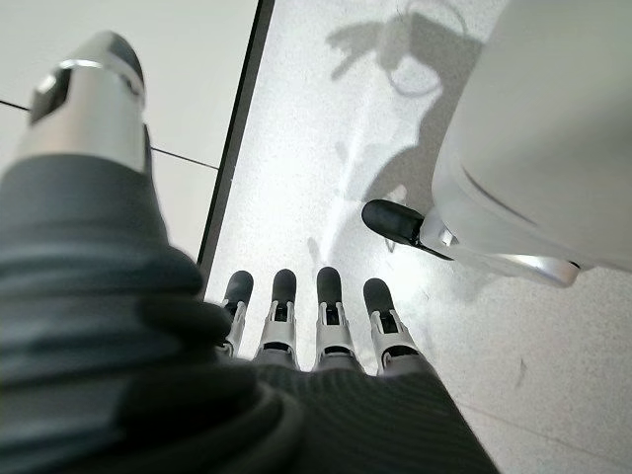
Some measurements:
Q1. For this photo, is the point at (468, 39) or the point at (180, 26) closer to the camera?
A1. point at (180, 26)

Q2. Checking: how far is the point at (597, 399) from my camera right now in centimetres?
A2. 51.2

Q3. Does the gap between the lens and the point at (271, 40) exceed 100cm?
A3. no

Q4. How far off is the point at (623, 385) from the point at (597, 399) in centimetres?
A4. 4.4

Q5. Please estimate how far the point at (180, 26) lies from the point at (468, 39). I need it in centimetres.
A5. 48.3

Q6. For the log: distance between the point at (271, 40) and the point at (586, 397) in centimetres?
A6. 83.7

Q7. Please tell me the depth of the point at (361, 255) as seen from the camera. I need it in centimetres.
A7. 59.7

